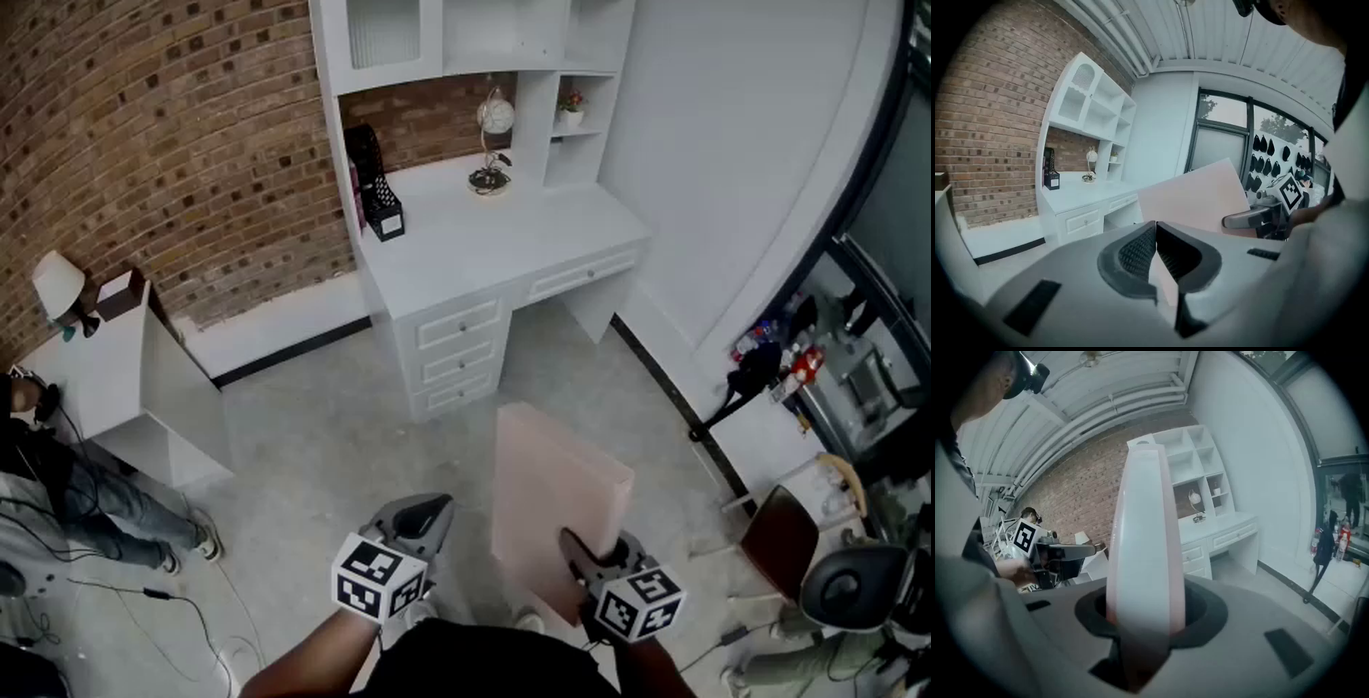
point (1188, 534) observed depth: 92.8 cm.
depth difference (point (1115, 463) farther than the board seen at (1145, 534)): 122.0 cm.
more distant of point (1214, 530) / point (1174, 445): Point (1174, 445).
